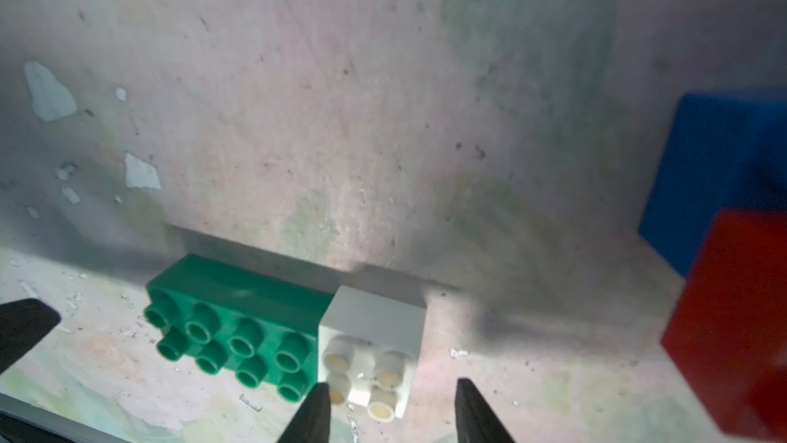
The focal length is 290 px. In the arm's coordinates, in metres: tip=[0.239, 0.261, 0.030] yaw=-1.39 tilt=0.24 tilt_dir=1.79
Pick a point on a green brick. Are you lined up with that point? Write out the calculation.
Green brick: at (232, 318)
Where the gripper would land: (386, 387)
Gap right in the image ~ -0.054 m
Gap up in the image ~ 0.017 m
Image right, in the arm's axes = (cos(yaw), sin(yaw)) = (cos(-1.39), sin(-1.39)) = (0.180, -0.984)
Image up, in the arm's axes = (-sin(yaw), cos(yaw)) = (0.984, 0.180)
Move = gap right * image right + gap up * image up = -0.054 * (0.180, -0.984) + 0.017 * (0.984, 0.180) = (0.007, 0.056) m
Target = tip + move = (0.239, 0.261) + (0.007, 0.056) = (0.246, 0.317) m
Distance to move = sqrt(0.007**2 + 0.056**2) = 0.056 m
Lined up (within 0.02 m)? 0.056 >= 0.02, so no
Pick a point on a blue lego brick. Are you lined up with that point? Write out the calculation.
Blue lego brick: at (729, 159)
Where the gripper would land: (386, 387)
Gap right in the image ~ 0.059 m
Gap up in the image ~ 0.075 m
Image right, in the arm's axes = (cos(yaw), sin(yaw)) = (cos(-1.39), sin(-1.39)) = (0.180, -0.984)
Image up, in the arm's axes = (-sin(yaw), cos(yaw)) = (0.984, 0.180)
Move = gap right * image right + gap up * image up = 0.059 * (0.180, -0.984) + 0.075 * (0.984, 0.180) = (0.084, -0.045) m
Target = tip + move = (0.239, 0.261) + (0.084, -0.045) = (0.323, 0.216) m
Distance to move = sqrt(0.084**2 + (-0.045)**2) = 0.095 m
Lined up (within 0.02 m)? 0.095 >= 0.02, so no
